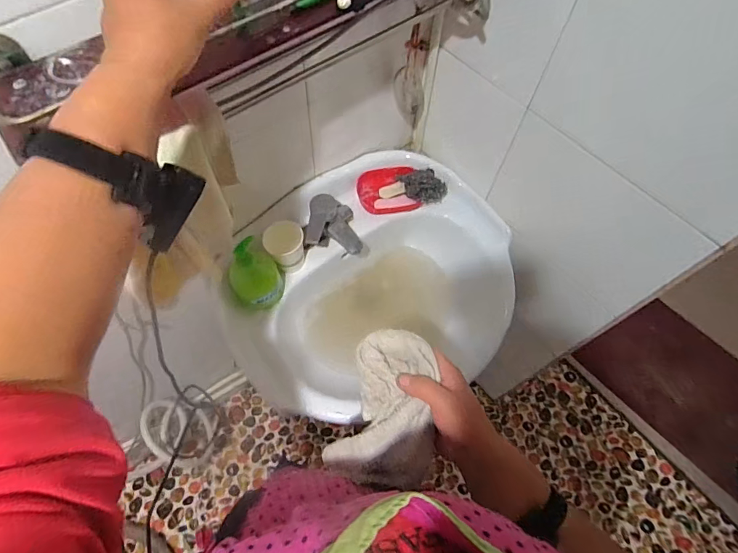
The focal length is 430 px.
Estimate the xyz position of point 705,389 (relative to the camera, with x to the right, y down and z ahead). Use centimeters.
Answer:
(108.8, 36.7, 144.5)

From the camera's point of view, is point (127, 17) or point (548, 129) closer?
point (127, 17)

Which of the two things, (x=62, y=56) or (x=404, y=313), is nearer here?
(x=62, y=56)

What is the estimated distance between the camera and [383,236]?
36.64 inches

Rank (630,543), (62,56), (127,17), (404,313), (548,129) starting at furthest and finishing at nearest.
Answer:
1. (630,543)
2. (404,313)
3. (548,129)
4. (62,56)
5. (127,17)

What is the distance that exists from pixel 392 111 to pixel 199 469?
119.3 centimetres

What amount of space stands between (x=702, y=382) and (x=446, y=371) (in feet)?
4.787

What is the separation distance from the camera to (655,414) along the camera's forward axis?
145.2 centimetres

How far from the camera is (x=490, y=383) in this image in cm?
147.8

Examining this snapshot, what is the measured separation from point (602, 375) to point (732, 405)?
39.3cm

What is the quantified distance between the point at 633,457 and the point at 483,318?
94.0 cm

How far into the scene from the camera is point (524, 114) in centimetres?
71.9

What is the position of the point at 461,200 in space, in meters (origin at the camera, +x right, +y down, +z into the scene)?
(0.185, -0.153, 0.873)

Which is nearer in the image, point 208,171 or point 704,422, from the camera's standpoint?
point 208,171

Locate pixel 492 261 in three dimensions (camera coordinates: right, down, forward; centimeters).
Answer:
(24.1, -2.9, 85.0)

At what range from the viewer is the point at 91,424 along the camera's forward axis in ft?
0.789

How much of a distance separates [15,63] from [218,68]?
0.621 ft

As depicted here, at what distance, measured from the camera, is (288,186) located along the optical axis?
0.832 m

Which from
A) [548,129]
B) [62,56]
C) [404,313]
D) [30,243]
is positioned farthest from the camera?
[404,313]

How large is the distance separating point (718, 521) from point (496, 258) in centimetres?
113.5

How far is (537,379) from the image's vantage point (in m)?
1.527

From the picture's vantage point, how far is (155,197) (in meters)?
0.320

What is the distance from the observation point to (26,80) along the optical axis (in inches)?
14.59
